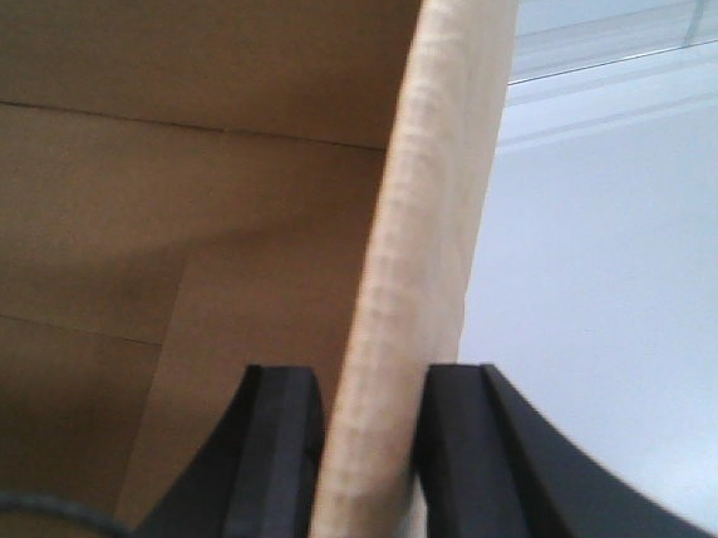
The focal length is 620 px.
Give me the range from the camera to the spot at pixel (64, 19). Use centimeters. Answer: 27.5 cm.
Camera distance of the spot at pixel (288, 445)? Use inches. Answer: 3.5 in.
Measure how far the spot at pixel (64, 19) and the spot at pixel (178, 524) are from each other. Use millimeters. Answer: 270 mm.
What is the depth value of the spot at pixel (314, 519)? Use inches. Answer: 3.2 in.
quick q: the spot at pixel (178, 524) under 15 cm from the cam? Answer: Yes.
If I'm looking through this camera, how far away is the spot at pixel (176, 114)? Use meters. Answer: 0.338 m.
